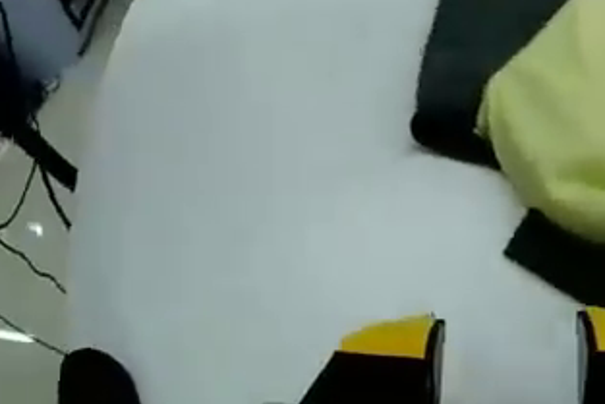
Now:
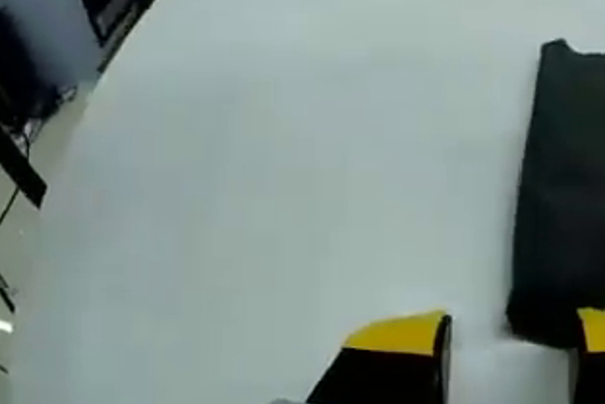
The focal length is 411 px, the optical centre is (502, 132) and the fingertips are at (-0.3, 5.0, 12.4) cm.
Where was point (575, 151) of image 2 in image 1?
[461, 29]
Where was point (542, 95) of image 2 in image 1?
[445, 3]
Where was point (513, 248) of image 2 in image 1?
[415, 95]
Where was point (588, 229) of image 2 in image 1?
[460, 75]
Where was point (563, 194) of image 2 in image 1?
[445, 54]
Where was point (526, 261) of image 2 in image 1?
[423, 101]
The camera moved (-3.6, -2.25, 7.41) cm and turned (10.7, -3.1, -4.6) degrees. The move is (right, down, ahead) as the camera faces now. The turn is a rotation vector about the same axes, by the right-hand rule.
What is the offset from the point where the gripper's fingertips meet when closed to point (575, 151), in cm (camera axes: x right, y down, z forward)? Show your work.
In image 1: (461, 29)
Lens distortion: small
Without the rotation = (461, 29) rotated by (-10.7, 3.1, 4.6) degrees = (489, 106)
Disparity in x = 489 - 575 = -86 px
Pixels from centre = 489 - 502 = -13 px
Depth = (focal length × move right - pixels from centre × move ahead) / disparity = (411 × (-3.6) - (-13) × 7.41) / (-86) = (-1479.6 - (-96.33)) / (-86) = -1383.27 / (-86) = 16.1 cm
Right of the camera = (x - centre x) × depth / focal length = (575 - 502) × 16.1 / 411 = 2.9 cm
Down from the camera = (y - centre y) × depth / focal length = (151 - 132) × 16.1 / 411 = 0.7 cm
From the fingertips = (right, down, depth) - fingertips = (2.9, 0.7, 16.1) - (-0.3, 5.0, 12.4) = (3.2, -4.3, 3.7) cm
Would closing now pinch that exact spot? no
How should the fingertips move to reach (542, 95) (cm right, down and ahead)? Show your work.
In image 1: (445, 3)
Lens distortion: small
Without the rotation = (445, 3) rotated by (-10.7, 3.1, 4.6) degrees = (476, 81)
Disparity in x = 476 - 542 = -66 px
Pixels from centre = 476 - 502 = -26 px
Depth = (focal length × move right - pixels from centre × move ahead) / disparity = (411 × (-3.6) - (-26) × 7.41) / (-66) = (-1479.6 - (-192.66)) / (-66) = -1286.94 / (-66) = 19.5 cm
Right of the camera = (x - centre x) × depth / focal length = (542 - 502) × 19.5 / 411 = 1.9 cm
Down from the camera = (y - centre y) × depth / focal length = (95 - 132) × 19.5 / 411 = -1.8 cm
From the fingertips = (right, down, depth) - fingertips = (1.9, -1.8, 19.5) - (-0.3, 5.0, 12.4) = (2.2, -6.8, 7.1) cm
Would closing now pinch that exact spot? no
